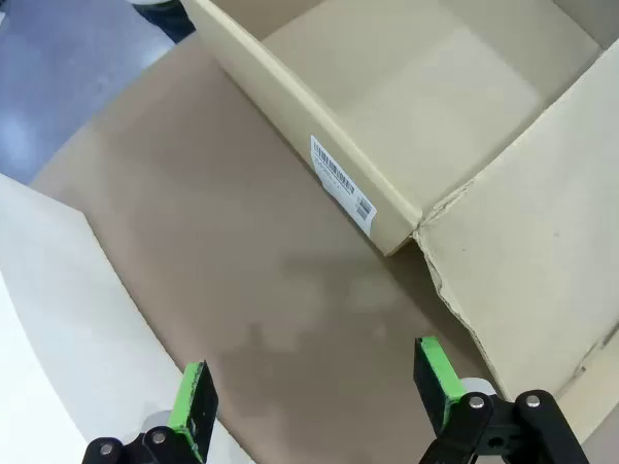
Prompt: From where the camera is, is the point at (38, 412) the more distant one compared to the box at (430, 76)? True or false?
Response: False

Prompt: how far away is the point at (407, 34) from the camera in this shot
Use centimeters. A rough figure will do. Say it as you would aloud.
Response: Twenty-nine centimetres

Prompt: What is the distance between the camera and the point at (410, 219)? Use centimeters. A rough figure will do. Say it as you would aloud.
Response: Fourteen centimetres

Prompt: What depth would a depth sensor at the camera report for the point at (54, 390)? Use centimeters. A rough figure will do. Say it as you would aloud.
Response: Thirteen centimetres

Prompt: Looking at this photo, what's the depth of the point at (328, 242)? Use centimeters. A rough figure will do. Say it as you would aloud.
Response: Twenty-seven centimetres

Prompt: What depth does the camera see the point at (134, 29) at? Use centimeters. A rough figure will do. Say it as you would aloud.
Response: One hundred forty-nine centimetres

